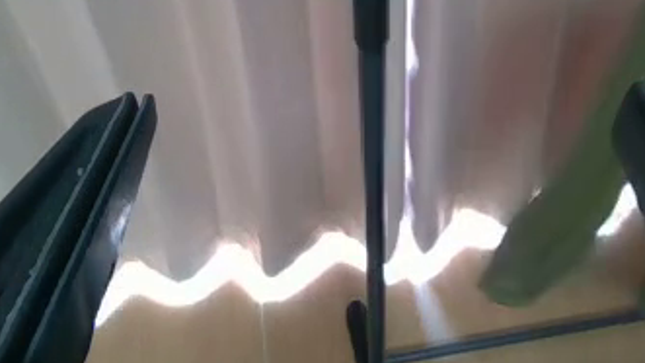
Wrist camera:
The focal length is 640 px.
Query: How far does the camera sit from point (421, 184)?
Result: 102.3 cm
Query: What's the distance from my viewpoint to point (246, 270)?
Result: 117.5 cm
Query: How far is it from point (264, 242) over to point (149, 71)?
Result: 39.9 cm
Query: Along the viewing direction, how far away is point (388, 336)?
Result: 108.0 cm
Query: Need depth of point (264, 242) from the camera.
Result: 111.1 cm
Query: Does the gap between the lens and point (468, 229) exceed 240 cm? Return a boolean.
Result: false
